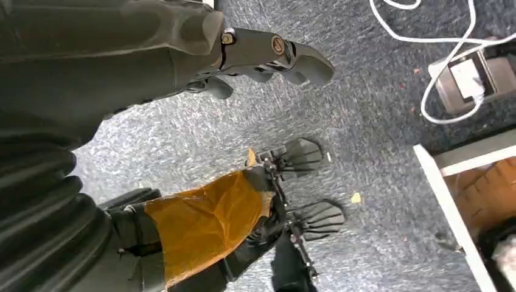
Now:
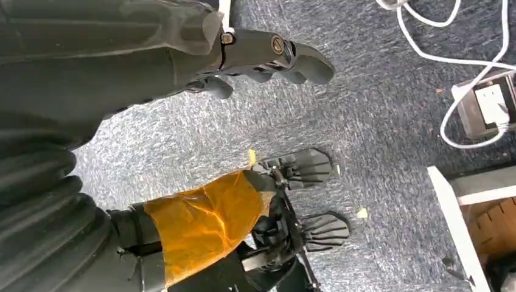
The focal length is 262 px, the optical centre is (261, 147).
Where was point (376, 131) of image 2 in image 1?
[362, 115]
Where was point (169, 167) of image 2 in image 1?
[166, 171]
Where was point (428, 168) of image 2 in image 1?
[414, 147]
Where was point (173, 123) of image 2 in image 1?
[168, 127]
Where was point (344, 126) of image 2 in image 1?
[330, 114]
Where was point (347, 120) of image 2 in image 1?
[332, 107]
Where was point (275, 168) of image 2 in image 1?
[267, 160]
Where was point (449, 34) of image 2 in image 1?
[420, 16]
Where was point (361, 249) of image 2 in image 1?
[358, 234]
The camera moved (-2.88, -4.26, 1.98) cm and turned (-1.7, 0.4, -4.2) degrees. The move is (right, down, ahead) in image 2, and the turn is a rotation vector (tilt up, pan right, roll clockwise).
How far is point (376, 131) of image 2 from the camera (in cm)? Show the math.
Same point in image 1: (362, 115)
Lens distortion: small
Corrected for the turn = (362, 115) rotated by (1.7, -0.4, 4.2) degrees = (363, 115)
Parallax in y = 115 − 131 = -16 px
Pixels from centre = 115 − 147 = -32 px
Depth = (focal length × move down − pixels from centre × move ahead) ÷ parallax = (262 × (-4.26) − (-32) × 1.98) ÷ (-16) = (-1116.12 − (-63.36)) ÷ (-16) = -1052.76 ÷ (-16) = 65.8 cm
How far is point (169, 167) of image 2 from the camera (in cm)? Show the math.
Same point in image 1: (166, 171)
Lens distortion: small
Corrected for the turn = (166, 171) rotated by (1.7, -0.4, 4.2) degrees = (163, 156)
Parallax in y = 156 − 167 = -11 px
Pixels from centre = 156 − 147 = 9 px
Depth = (focal length × move down − pixels from centre × move ahead) ÷ parallax = (262 × (-4.26) − 9 × 1.98) ÷ (-11) = (-1116.12 − 17.82) ÷ (-11) = -1133.94 ÷ (-11) = 103.1 cm
